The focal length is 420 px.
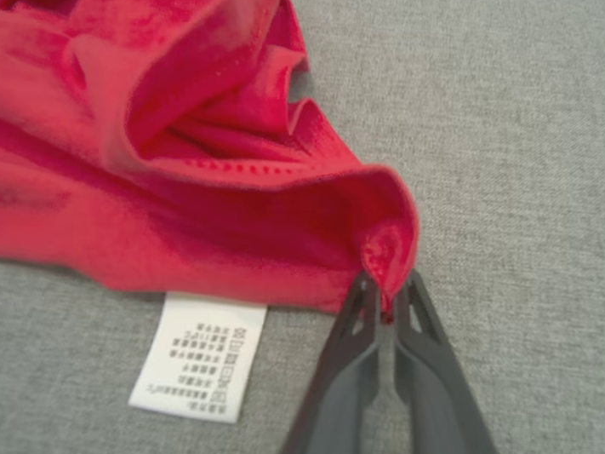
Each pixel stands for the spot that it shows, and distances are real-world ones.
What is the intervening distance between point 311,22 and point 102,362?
146mm

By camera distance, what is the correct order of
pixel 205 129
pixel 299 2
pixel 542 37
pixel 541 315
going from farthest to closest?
pixel 299 2
pixel 542 37
pixel 205 129
pixel 541 315

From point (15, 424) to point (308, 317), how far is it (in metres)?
0.07

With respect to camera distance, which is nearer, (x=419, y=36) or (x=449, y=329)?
(x=449, y=329)

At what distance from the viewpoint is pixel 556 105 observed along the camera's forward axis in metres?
0.14

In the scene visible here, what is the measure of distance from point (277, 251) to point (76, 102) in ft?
0.25

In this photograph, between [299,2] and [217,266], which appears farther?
[299,2]

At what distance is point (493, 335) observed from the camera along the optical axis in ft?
0.33

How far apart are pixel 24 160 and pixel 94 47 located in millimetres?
40

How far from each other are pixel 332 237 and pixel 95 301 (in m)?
0.07

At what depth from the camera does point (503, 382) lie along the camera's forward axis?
95 millimetres

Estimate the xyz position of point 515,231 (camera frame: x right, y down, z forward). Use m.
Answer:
(0.062, 0.001, 0.116)

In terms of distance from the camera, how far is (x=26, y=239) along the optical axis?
0.13m

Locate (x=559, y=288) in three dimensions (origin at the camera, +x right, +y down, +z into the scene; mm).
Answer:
(70, 17, 105)

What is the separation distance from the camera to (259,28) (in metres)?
0.13

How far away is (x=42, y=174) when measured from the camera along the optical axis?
0.13 meters

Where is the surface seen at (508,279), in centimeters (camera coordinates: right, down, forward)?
(5.6, 1.4, 10.8)

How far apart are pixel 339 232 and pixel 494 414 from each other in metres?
0.06

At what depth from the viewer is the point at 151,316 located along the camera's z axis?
11.5cm

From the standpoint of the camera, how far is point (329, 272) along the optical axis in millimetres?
111

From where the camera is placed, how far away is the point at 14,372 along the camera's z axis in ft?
0.37

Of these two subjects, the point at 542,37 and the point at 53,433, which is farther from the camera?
the point at 542,37

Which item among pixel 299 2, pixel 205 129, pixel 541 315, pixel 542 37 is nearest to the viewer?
pixel 541 315
